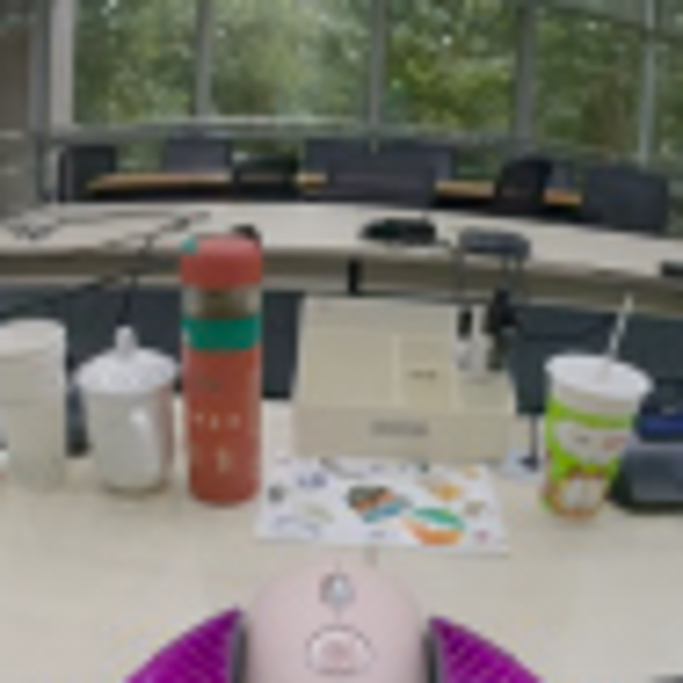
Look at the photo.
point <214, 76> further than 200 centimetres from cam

Yes

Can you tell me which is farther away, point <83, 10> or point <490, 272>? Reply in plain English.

The farther one is point <83, 10>.

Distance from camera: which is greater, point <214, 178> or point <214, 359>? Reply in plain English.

My answer is point <214, 178>.

